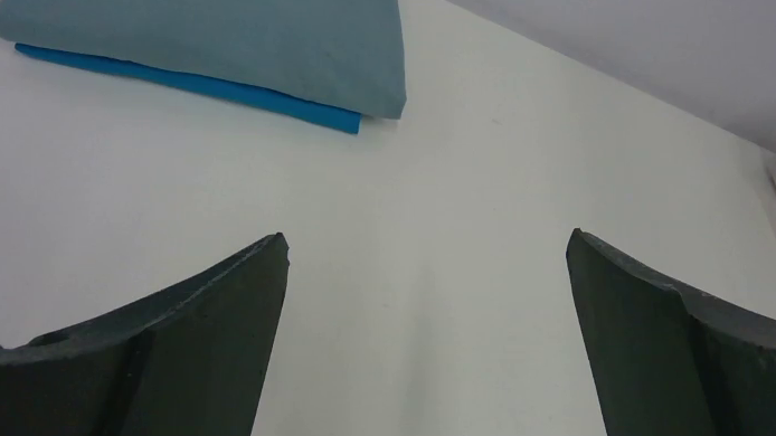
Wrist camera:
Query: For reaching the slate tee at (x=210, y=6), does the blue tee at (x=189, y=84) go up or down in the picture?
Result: up
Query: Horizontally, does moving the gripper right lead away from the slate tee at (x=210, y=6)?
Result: Yep.
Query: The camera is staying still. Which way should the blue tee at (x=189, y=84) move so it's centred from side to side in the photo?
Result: right
